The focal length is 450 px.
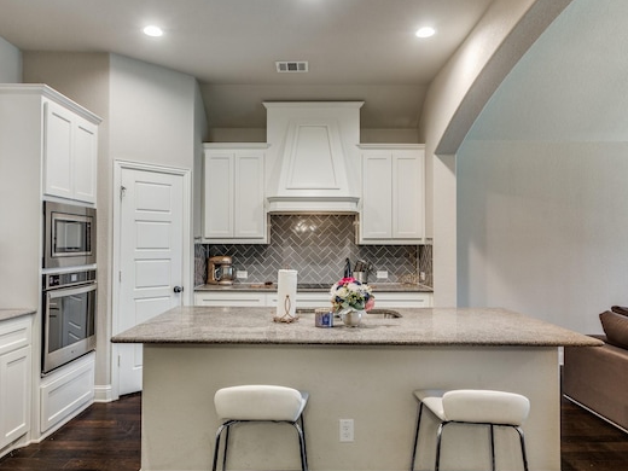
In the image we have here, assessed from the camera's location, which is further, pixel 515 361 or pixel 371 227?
pixel 371 227

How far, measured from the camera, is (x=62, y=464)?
2.80 meters

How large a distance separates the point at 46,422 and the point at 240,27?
10.7ft

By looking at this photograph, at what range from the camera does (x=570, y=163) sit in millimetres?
5122

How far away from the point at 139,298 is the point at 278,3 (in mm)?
2781

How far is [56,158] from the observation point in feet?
10.8

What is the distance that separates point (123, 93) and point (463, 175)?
3.63 metres

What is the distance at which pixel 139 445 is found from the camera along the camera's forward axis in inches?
121

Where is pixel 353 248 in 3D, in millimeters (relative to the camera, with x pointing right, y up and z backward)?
(454, -146, -5217)

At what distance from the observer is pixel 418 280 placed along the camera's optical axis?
16.8 ft

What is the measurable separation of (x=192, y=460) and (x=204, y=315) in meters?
0.82

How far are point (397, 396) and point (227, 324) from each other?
103 centimetres

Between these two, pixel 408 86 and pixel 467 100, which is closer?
pixel 467 100

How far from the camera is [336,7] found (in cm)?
326

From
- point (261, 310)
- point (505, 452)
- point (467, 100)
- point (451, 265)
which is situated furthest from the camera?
point (451, 265)

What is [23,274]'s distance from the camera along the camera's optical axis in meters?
3.14

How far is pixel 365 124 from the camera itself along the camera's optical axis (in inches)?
211

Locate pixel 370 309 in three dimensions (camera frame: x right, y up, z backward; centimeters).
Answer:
(33, -44, -269)

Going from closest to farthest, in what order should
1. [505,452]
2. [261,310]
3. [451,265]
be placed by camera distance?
[505,452] < [261,310] < [451,265]

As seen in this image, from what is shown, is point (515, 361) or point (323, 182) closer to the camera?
point (515, 361)

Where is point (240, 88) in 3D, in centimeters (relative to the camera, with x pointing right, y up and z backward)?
(-79, 158, -483)

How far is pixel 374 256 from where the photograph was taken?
520 centimetres

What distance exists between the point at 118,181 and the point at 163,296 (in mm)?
1145
